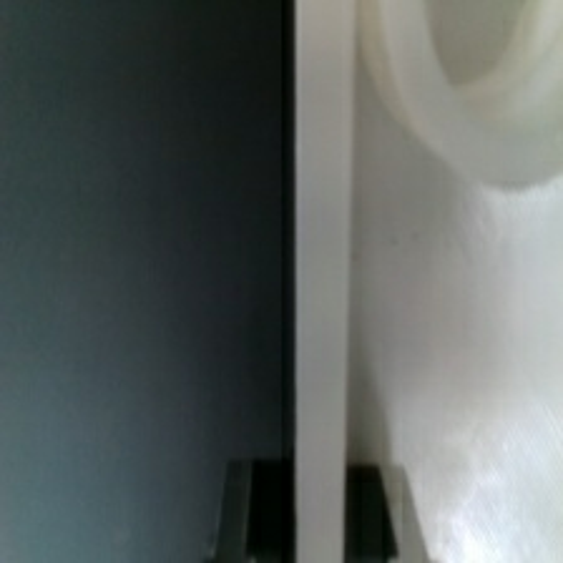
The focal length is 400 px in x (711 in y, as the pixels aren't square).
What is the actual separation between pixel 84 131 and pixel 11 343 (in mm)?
38

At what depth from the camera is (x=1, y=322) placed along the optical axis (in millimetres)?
100

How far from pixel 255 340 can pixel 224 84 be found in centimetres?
3.4

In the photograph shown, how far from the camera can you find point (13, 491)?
109mm

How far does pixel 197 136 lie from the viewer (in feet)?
0.293

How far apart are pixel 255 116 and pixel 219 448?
4.8 cm

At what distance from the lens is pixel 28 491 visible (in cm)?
10.8

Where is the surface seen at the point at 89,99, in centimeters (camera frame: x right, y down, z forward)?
(-4.4, -2.2, 9.0)

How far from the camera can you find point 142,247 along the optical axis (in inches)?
3.72

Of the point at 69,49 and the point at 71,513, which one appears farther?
the point at 71,513

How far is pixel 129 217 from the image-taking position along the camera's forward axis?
0.307 feet

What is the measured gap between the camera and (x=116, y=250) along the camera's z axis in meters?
0.095

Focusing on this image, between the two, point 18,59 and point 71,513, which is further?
point 71,513

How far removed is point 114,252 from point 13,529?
0.190 ft

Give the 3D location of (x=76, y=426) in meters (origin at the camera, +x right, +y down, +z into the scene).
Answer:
(-0.055, 0.022, 0.104)

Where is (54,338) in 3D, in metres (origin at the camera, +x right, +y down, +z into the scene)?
(-0.058, 0.009, 0.100)

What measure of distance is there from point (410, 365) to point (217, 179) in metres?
0.048

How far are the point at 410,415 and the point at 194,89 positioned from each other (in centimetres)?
6.1

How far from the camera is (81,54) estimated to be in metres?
0.088

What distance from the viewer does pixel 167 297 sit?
96 mm

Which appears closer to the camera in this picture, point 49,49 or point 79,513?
point 49,49
